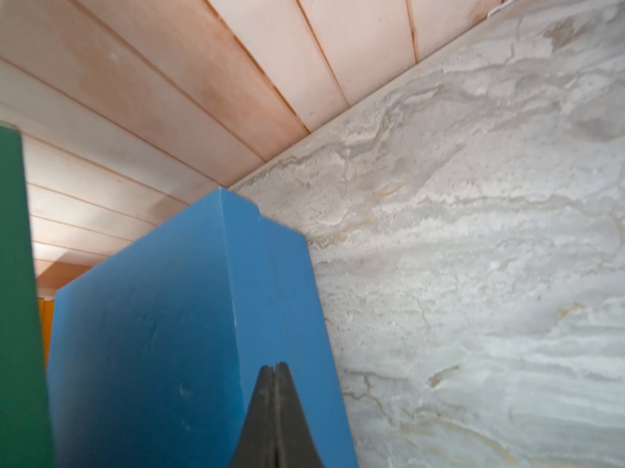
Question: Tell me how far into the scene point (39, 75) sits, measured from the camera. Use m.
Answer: 0.178 metres

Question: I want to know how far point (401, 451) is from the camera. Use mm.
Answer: 195 millimetres

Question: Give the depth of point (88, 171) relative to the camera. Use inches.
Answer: 10.7 inches

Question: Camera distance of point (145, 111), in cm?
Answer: 22.9 centimetres

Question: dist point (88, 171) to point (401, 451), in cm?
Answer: 39.2 centimetres

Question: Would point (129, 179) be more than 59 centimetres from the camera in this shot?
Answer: no

